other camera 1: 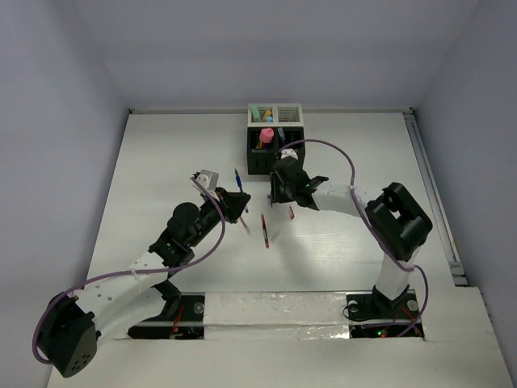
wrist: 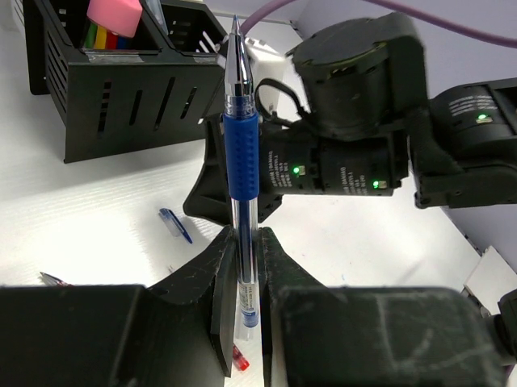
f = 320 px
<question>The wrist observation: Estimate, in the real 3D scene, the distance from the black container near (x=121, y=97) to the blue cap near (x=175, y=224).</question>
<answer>0.141 metres.</answer>
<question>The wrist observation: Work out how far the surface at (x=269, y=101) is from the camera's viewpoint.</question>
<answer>0.283 metres.</answer>
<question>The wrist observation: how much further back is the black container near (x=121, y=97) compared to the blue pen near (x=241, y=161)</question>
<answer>0.192 metres.</answer>
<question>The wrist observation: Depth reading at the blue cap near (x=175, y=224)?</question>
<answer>0.350 metres.</answer>
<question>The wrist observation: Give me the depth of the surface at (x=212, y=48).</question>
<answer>0.379 metres.</answer>
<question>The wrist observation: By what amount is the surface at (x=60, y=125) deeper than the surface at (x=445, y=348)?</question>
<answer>0.318 metres.</answer>
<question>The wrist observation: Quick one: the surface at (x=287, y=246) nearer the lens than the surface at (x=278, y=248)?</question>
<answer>No.</answer>
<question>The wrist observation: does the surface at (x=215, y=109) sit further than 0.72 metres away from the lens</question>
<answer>No.</answer>
